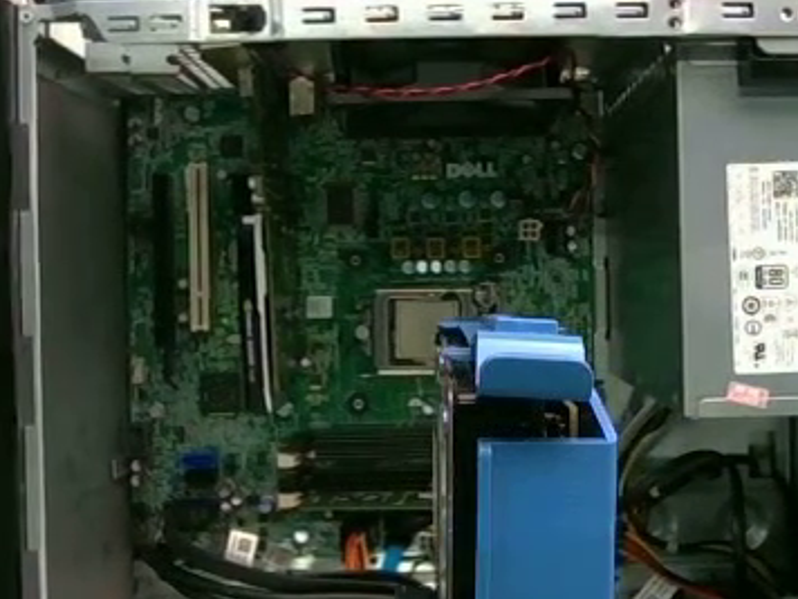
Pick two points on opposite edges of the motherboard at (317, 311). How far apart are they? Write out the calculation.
Actual size ≈ 24.1 cm
Edge pixels: (131, 311), (592, 311)
Size in pixels = 592 − 131 = 461 px
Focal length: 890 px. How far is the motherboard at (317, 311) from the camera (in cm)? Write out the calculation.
Distance from the camera = focal length × actual size ÷ size in pixels = 890 × 24.1 ÷ 461 = 46.5 cm
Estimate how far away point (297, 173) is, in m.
0.463
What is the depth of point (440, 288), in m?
0.462
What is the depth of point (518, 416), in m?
0.129
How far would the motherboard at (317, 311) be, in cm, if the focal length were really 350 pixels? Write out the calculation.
Distance from the camera = focal length × actual size ÷ size in pixels = 350 × 24.1 ÷ 461 = 18.3 cm
